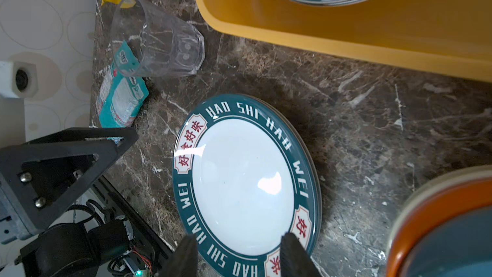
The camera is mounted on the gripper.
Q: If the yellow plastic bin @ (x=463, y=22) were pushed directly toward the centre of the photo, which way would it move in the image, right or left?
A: left
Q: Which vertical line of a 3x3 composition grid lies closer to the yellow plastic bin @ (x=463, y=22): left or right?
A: right
